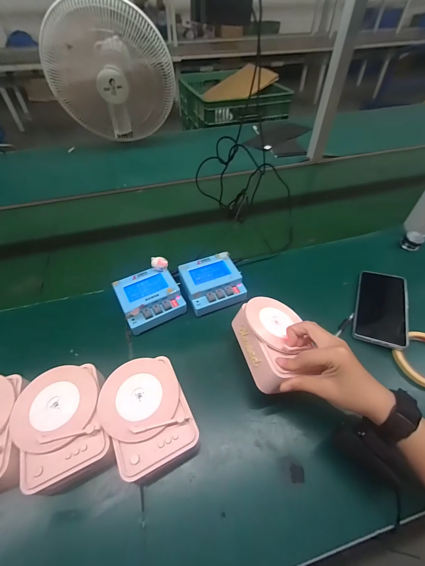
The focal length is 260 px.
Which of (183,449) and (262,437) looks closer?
(183,449)

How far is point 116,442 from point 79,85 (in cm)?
110.3

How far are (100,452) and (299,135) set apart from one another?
1.172 meters

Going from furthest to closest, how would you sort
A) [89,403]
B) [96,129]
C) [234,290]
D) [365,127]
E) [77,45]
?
[365,127], [96,129], [77,45], [234,290], [89,403]

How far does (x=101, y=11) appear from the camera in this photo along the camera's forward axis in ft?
2.336

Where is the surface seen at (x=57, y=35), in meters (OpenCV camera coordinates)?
(-0.449, -0.717, 0.739)

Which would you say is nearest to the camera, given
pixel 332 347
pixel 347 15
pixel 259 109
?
pixel 332 347

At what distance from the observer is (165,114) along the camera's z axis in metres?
0.946

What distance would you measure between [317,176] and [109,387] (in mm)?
957

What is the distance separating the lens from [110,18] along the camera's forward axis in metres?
0.721

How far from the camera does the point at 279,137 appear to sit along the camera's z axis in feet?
3.423

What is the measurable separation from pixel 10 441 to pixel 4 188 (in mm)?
1181

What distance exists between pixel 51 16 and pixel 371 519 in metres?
1.254

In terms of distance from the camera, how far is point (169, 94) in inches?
35.29

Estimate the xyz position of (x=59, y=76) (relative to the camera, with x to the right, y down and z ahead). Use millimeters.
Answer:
(-494, -664, 824)

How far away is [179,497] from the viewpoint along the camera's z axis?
0.305 metres

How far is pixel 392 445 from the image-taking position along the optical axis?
273 millimetres

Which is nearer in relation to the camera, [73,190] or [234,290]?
[234,290]

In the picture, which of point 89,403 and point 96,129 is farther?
point 96,129

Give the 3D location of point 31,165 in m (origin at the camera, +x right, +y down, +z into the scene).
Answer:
(-0.799, -0.519, 1.129)

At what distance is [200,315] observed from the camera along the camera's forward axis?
1.505 ft

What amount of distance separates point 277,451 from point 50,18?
3.777ft

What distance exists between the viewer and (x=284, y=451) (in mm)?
331
